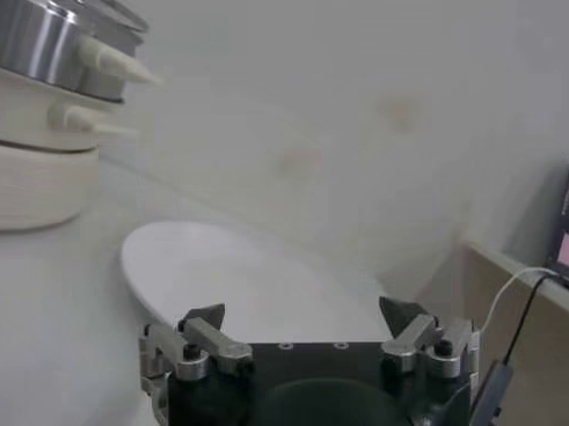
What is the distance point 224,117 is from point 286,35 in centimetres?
19.2

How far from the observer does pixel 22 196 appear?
0.35 meters

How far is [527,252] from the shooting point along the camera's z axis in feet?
2.70

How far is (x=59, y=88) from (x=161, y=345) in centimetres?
26.7

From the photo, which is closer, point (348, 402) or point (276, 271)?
point (348, 402)

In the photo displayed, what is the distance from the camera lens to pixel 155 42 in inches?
28.75

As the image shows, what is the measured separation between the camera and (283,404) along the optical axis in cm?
12.7

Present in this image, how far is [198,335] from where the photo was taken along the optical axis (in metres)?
0.17

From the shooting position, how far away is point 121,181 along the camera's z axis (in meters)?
0.67

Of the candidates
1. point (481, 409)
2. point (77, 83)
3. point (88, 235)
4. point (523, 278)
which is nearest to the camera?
point (77, 83)

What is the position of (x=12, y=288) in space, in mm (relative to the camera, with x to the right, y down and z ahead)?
(-216, 60, 300)

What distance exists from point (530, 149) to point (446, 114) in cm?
19.6

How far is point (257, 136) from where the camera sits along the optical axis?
2.465 feet

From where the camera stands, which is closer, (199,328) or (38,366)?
(199,328)

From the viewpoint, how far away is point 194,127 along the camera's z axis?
746 mm

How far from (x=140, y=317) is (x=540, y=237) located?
2.743 ft

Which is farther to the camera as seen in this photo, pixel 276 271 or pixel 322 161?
pixel 322 161

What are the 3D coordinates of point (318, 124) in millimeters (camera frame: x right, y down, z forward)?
(65, -173, 749)

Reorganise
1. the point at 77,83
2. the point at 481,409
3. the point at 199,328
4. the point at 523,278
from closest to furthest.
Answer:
the point at 199,328 → the point at 77,83 → the point at 481,409 → the point at 523,278

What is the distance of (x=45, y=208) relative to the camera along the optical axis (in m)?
0.38

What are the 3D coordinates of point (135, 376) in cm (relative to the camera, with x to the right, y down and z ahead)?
(-10.6, 11.7, 26.8)

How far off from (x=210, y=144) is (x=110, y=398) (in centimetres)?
57.0

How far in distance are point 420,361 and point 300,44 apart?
0.68 m
